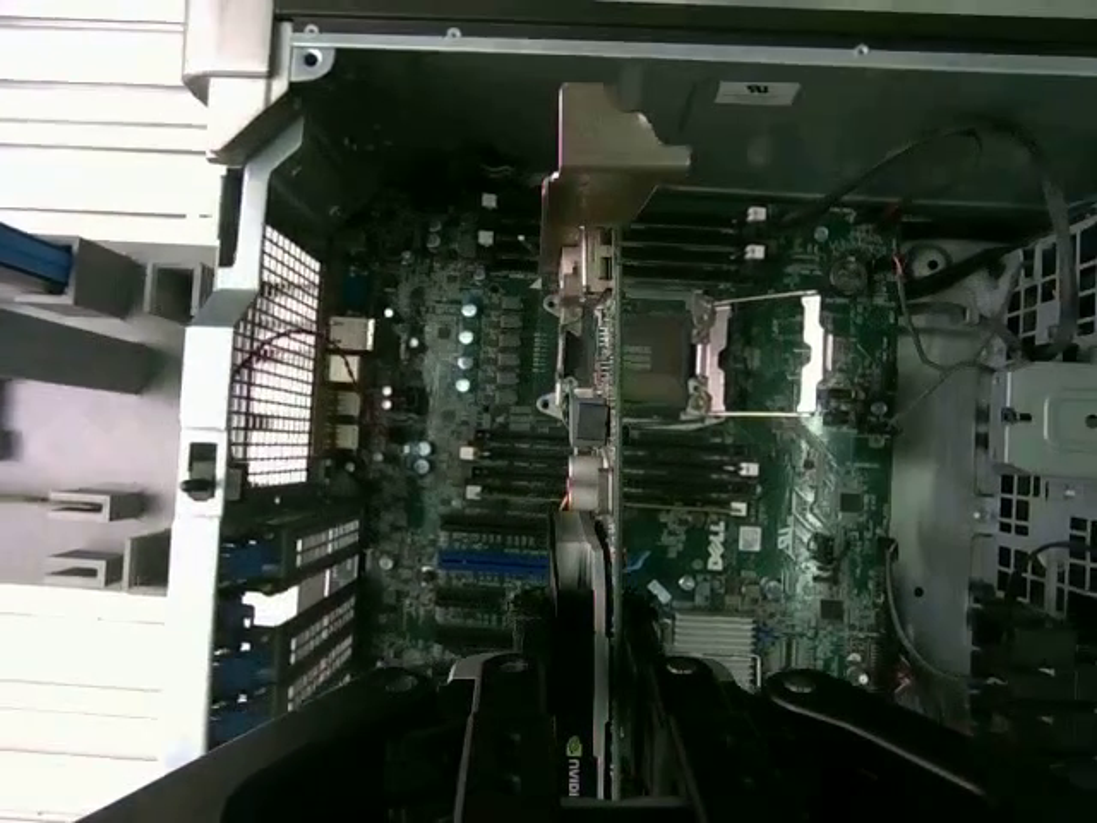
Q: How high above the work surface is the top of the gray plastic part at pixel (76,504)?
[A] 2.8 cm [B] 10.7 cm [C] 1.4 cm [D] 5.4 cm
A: [A] 2.8 cm
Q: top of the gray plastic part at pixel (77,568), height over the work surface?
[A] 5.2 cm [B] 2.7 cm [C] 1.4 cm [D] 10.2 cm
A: [B] 2.7 cm
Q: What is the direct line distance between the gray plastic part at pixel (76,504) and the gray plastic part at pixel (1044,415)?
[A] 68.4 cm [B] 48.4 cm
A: [B] 48.4 cm
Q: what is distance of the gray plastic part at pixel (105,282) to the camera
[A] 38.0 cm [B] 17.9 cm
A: [A] 38.0 cm
